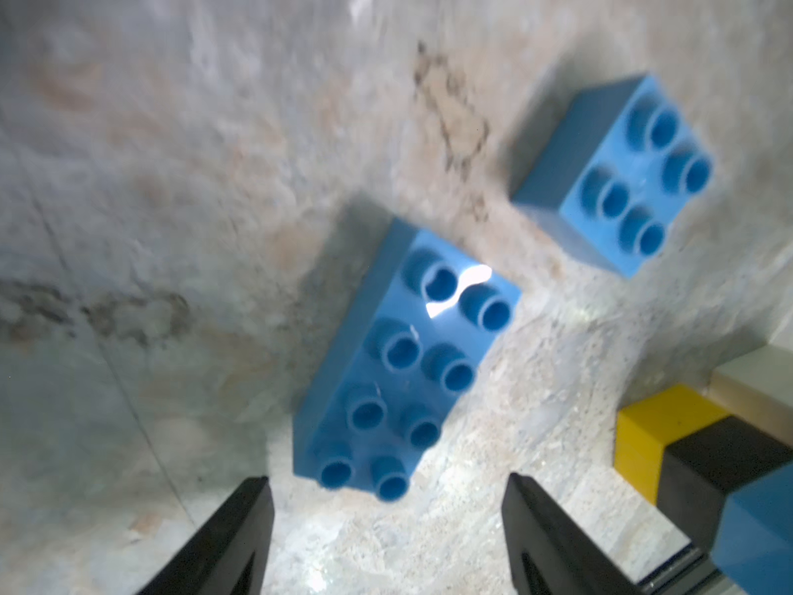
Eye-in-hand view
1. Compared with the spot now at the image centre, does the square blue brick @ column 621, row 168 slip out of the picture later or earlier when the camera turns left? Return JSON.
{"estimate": "earlier"}
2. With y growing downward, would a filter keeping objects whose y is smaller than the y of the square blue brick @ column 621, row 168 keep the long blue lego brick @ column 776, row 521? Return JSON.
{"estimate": "no"}
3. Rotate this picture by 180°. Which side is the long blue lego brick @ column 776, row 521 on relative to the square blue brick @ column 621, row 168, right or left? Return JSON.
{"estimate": "left"}
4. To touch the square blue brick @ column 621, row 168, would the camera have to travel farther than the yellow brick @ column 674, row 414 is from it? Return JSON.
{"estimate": "no"}
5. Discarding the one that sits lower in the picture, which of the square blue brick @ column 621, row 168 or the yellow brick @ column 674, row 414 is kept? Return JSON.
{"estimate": "the square blue brick"}
